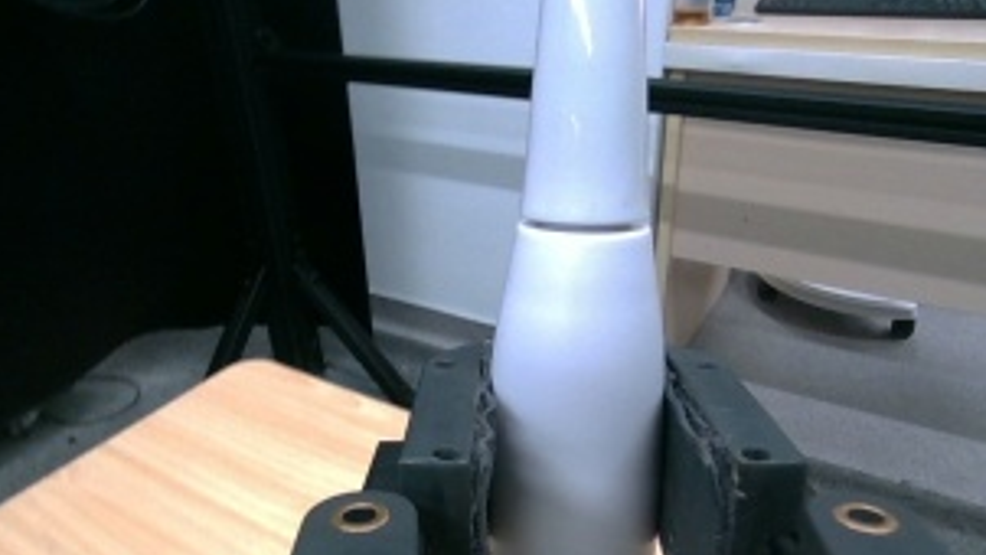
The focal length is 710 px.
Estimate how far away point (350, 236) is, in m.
1.385
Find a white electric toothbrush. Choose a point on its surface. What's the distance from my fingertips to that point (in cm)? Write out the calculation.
Where the fingertips would meet: pixel (564, 400), depth ≈ 11.2 cm
White electric toothbrush: pixel (579, 373), depth ≈ 8.7 cm
Ahead = object depth − fingertip depth = 8.7 − 11.2 = -2.5 cm
Right of the fingertips ≈ 0.0 cm
Down from the fingertips ≈ -0.5 cm
Straight-line distance = √(ahead² + right² + down²) = √((-2.5)² + 0.0² + (-0.5)²) = 2.5 cm
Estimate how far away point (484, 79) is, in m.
1.054
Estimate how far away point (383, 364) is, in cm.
148.9
